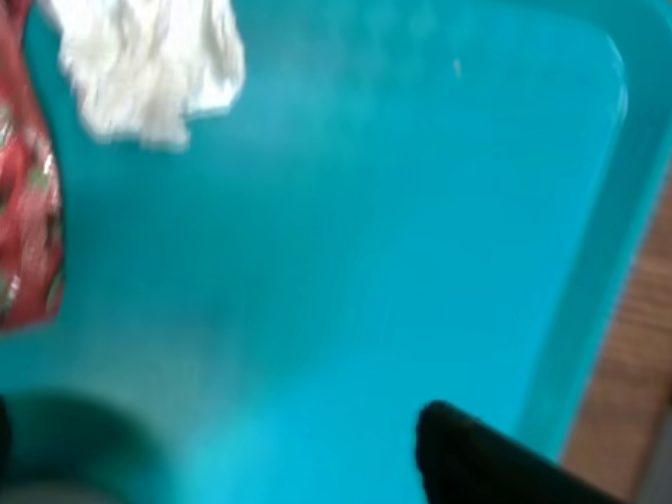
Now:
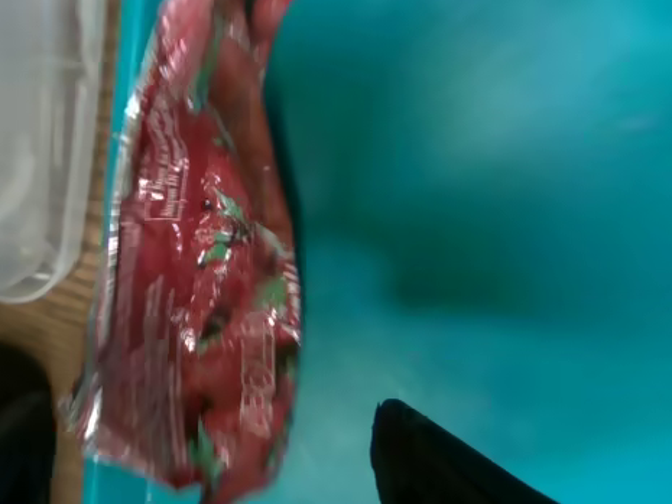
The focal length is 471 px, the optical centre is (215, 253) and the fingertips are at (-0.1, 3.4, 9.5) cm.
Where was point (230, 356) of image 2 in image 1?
[13, 222]
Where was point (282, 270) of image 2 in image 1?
[44, 160]
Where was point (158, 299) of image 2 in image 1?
out of view
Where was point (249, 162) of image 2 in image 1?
[13, 86]
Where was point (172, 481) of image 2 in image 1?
out of view
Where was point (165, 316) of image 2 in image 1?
out of view
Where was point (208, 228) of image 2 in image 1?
out of view
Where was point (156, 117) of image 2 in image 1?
out of view
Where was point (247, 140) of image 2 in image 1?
[10, 71]
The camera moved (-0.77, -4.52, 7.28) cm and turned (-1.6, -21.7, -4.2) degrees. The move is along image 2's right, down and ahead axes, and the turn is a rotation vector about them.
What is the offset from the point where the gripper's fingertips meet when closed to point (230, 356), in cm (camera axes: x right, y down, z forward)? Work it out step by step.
In image 1: (13, 222)
Lens distortion: small
With the camera's turn undone = (13, 222) rotated by (1.6, 21.7, 4.2) degrees = (205, 204)
Disparity in y = 204 - 356 = -152 px
Pixels from centre = 204 - 253 = -49 px
Depth = (focal length × move down - pixels from centre × move ahead) / disparity = (471 × (-4.52) - (-49) × 7.28) / (-152) = (-2128.92 - (-356.72)) / (-152) = -1772.2 / (-152) = 11.7 cm
Right of the camera = (x - centre x) × depth / focal length = (230 - 215) × 11.7 / 471 = 0.4 cm
Down from the camera = (y - centre y) × depth / focal length = (356 - 253) × 11.7 / 471 = 2.6 cm
Offset = (right, down, depth) - fingertips = (0.4, 2.6, 11.7) - (-0.1, 3.4, 9.5) = (0.5, -0.8, 2.2) cm
Would the fingertips close on that exact spot? no
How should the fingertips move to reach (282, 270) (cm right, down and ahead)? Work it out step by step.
In image 1: (44, 160)
Lens distortion: small
With the camera's turn undone = (44, 160) rotated by (1.6, 21.7, 4.2) degrees = (236, 147)
Disparity in y = 147 - 270 = -123 px
Pixels from centre = 147 - 253 = -106 px
Depth = (focal length × move down - pixels from centre × move ahead) / disparity = (471 × (-4.52) - (-106) × 7.28) / (-123) = (-2128.92 - (-771.68)) / (-123) = -1357.24 / (-123) = 11.0 cm
Right of the camera = (x - centre x) × depth / focal length = (282 - 215) × 11.0 / 471 = 1.6 cm
Down from the camera = (y - centre y) × depth / focal length = (270 - 253) × 11.0 / 471 = 0.4 cm
Offset = (right, down, depth) - fingertips = (1.6, 0.4, 11.0) - (-0.1, 3.4, 9.5) = (1.7, -3.0, 1.5) cm
Would the fingertips close on that exact spot? no
